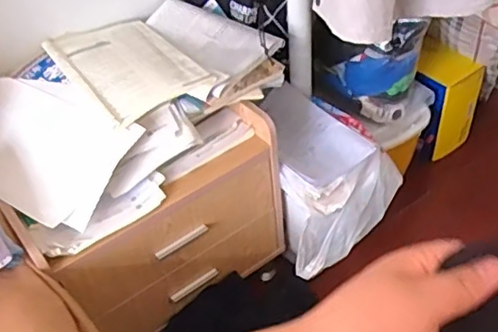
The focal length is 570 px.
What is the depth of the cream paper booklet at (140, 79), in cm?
114.2
